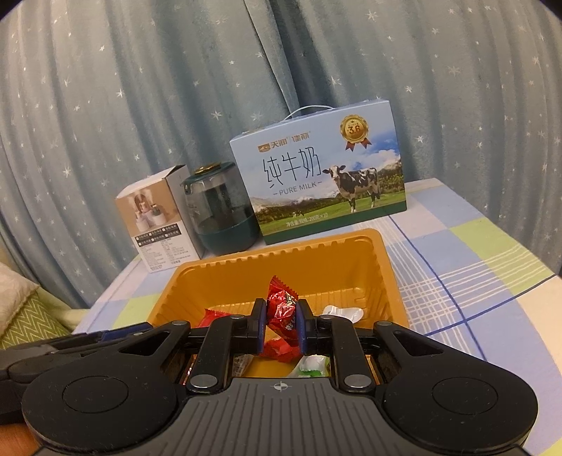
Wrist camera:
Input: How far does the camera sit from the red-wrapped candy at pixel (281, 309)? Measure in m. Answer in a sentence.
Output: The red-wrapped candy at pixel (281, 309) has a depth from the camera of 0.135 m.
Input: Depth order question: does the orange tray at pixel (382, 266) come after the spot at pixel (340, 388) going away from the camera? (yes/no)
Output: yes
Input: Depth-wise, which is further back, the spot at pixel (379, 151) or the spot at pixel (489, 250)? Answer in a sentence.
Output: As for the spot at pixel (379, 151) and the spot at pixel (489, 250), the farther away is the spot at pixel (379, 151).
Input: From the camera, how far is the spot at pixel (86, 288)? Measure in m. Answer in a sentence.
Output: From where the picture was taken, the spot at pixel (86, 288) is about 0.912 m away.
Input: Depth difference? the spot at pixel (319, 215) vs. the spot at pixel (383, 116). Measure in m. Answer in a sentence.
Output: The depth offset of the spot at pixel (319, 215) relative to the spot at pixel (383, 116) is 0.088 m.
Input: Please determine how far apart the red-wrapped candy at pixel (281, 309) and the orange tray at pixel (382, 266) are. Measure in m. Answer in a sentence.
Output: Measured point to point, the red-wrapped candy at pixel (281, 309) and the orange tray at pixel (382, 266) are 0.143 m apart.
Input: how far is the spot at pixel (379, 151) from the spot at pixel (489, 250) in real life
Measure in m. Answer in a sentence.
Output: The real-world distance between the spot at pixel (489, 250) and the spot at pixel (379, 151) is approximately 0.238 m.
